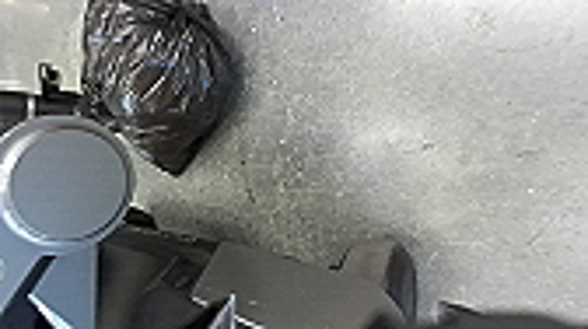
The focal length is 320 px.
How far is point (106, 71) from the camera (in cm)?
47.3
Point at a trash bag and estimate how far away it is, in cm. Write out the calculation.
Position in the image: (159, 78)
Edge pixels: (82, 87), (229, 87)
Size in pixels = 229 - 82 = 147 px
True size ≈ 23.1 cm
Distance = focal length · true size / size in pixels = 320 · 23.1 / 147 = 50.3 cm
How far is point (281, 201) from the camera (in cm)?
54.7
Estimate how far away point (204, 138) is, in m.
0.641
